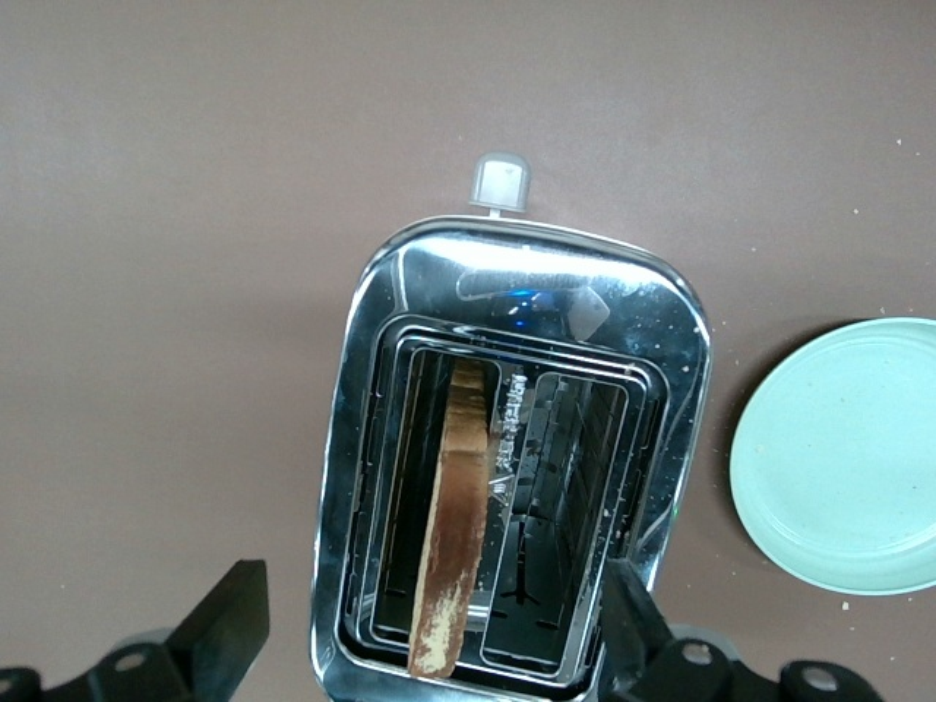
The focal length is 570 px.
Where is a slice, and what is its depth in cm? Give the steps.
Location: (454, 541)
Endpoints: (429, 516), (485, 525)
Size in pixels = √((485 - 429)² + (525 - 516)²) = 57 px
True size ≈ 2.0 cm
Depth = focal length × true size / size in pixels = 570 × 2.0 / 57 = 20.0 cm
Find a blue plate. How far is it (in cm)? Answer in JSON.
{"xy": [834, 449], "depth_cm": 40.0}
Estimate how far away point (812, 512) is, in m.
0.409
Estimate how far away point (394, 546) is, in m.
0.260
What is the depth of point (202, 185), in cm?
40.9
